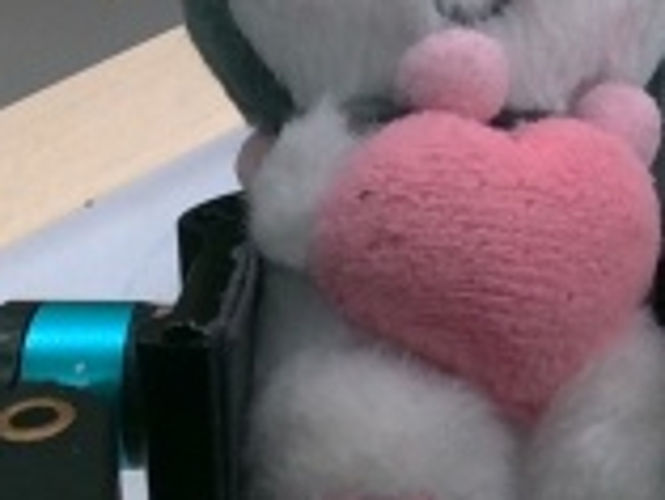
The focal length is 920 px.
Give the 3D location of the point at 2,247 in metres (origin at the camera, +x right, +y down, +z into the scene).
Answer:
(-0.125, -0.001, 0.350)

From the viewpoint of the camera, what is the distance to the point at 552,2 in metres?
0.068

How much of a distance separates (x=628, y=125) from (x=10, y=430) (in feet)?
0.173

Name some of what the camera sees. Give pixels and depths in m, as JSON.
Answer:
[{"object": "unlabelled plush toy", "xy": [451, 137], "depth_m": 0.069}]

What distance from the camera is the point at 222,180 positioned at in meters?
0.362

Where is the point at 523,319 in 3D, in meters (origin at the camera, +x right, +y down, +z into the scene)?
(0.015, 0.005, 0.070)

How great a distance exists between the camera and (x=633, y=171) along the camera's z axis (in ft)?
0.237

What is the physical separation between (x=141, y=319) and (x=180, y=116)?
327mm

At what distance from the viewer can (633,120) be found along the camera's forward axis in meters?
0.072

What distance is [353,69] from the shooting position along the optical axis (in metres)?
0.073

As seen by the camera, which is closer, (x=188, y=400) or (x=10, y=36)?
(x=188, y=400)

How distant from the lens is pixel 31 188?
0.386m

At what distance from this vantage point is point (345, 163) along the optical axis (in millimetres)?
73

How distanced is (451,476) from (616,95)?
0.033 meters

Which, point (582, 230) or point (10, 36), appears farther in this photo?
point (10, 36)

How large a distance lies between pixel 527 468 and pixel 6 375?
0.046 m

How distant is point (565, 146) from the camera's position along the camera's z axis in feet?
0.229

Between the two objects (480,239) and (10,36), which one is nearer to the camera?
(480,239)
